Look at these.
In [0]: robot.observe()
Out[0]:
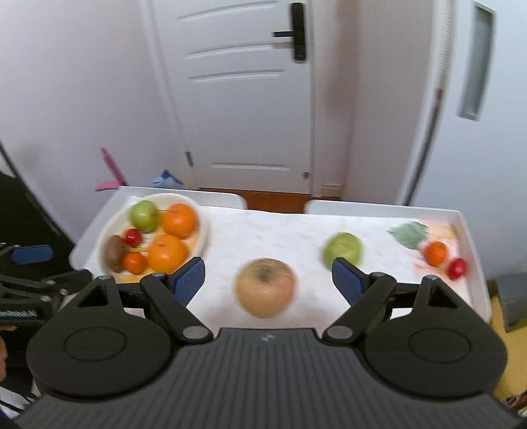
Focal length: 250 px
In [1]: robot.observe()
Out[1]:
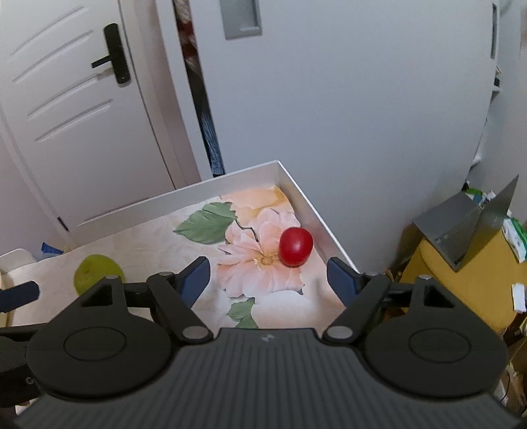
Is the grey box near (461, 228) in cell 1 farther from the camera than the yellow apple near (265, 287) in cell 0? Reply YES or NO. YES
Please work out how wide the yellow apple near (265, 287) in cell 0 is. roughly 7.1 centimetres
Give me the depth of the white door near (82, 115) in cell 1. roughly 81.2 centimetres
